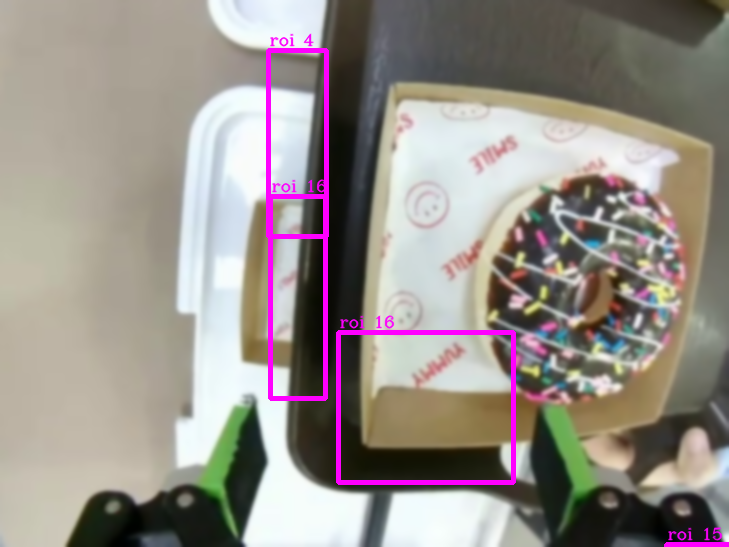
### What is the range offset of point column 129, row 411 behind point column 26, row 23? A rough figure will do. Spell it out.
Four inches

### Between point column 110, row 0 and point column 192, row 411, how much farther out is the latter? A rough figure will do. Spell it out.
Four inches

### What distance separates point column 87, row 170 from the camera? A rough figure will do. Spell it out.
Fourteen inches

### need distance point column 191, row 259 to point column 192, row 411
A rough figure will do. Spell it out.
Six inches

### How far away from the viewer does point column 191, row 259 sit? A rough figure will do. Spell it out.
Fourteen inches

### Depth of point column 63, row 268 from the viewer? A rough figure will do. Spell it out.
Fifteen inches

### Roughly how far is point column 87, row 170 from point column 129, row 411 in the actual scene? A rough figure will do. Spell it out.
Nine inches

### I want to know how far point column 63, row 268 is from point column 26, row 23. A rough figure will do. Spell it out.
Nine inches

